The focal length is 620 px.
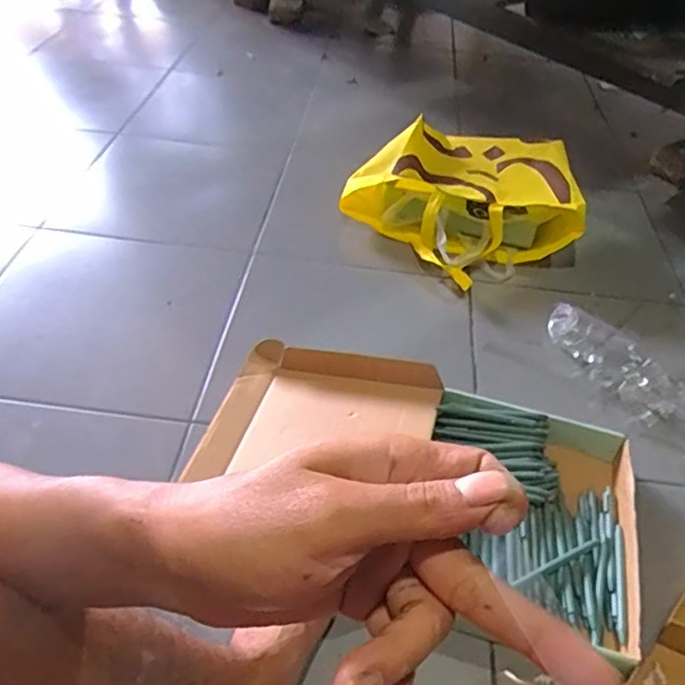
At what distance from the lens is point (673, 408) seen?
92.5 centimetres

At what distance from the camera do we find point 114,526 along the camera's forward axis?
0.752ft

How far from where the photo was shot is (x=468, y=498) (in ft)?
0.692

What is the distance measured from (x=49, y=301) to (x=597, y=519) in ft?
2.820

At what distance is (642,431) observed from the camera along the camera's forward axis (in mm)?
903

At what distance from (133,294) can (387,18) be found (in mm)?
1706

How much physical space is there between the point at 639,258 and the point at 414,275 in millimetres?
452

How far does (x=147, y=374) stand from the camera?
95.3 cm

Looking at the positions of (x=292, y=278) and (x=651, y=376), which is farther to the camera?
(x=292, y=278)

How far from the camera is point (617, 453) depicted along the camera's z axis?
0.823 meters

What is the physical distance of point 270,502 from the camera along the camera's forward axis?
0.674ft

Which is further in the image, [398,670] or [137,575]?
[137,575]

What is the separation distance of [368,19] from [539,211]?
145.8cm

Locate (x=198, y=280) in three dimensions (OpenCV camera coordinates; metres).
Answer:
(-0.252, -0.109, 1.078)

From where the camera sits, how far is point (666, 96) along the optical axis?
127.9cm

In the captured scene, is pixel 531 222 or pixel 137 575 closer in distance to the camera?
pixel 137 575

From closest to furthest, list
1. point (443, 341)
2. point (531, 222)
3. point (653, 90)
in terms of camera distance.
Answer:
point (443, 341) → point (531, 222) → point (653, 90)

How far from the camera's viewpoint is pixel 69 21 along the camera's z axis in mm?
1941

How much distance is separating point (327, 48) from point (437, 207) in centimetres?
100.3

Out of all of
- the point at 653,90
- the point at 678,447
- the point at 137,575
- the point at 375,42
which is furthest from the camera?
the point at 375,42

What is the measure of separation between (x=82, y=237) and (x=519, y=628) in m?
1.087

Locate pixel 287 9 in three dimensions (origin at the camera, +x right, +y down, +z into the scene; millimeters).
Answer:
(-192, -1165, 2168)

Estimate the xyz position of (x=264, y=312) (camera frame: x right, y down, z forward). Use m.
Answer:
(-0.136, -0.052, 1.080)
